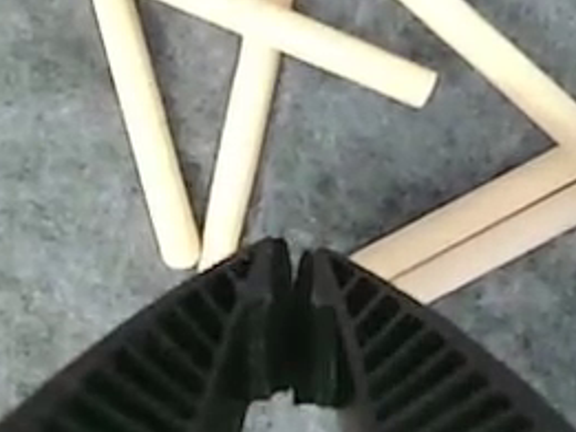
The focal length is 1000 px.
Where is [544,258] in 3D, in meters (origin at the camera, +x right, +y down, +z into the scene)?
(0.038, 0.006, 0.149)

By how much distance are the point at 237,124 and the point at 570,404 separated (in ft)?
0.215

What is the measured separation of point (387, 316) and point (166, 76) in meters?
0.051

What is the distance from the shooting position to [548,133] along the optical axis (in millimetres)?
142

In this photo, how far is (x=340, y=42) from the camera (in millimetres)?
139

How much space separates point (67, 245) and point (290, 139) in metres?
0.035

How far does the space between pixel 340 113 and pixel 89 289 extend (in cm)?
4.4

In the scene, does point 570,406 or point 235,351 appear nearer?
point 235,351

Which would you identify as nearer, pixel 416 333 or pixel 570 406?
pixel 416 333

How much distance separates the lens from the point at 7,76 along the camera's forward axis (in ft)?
0.472

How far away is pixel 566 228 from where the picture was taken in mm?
145

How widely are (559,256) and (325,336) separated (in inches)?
1.97

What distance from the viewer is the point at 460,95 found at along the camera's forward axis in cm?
14.6

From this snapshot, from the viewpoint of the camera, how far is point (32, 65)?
14.4 centimetres

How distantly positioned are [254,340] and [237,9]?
0.050 meters

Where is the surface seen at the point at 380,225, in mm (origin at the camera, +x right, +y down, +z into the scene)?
(14, 1, 148)

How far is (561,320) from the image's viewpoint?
0.151 meters

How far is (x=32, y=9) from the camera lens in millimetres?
142

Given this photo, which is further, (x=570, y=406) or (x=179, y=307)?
(x=570, y=406)

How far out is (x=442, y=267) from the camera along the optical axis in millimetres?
146

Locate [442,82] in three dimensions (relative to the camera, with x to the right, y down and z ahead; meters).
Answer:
(0.023, -0.020, 0.145)
